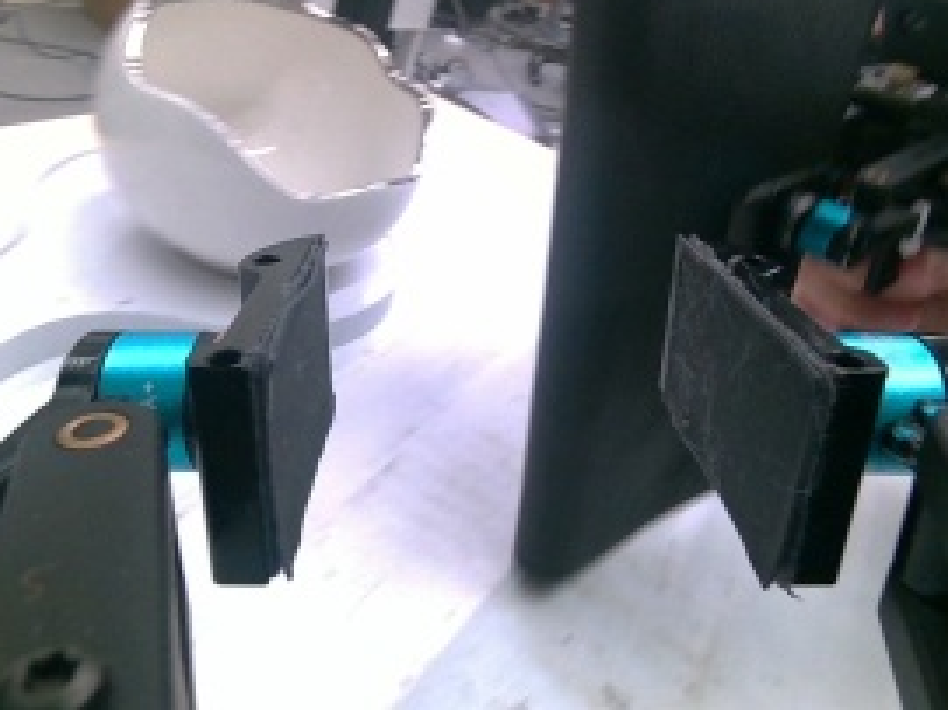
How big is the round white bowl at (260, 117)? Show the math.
Real size ≈ 12.0 cm
Edge pixels: (105, 57), (402, 205)
Apparent size = √((402 − 105)² + (205 − 57)²) = 332 px
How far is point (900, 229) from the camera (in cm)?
20.3
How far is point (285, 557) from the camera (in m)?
0.082
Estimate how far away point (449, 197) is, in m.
0.486
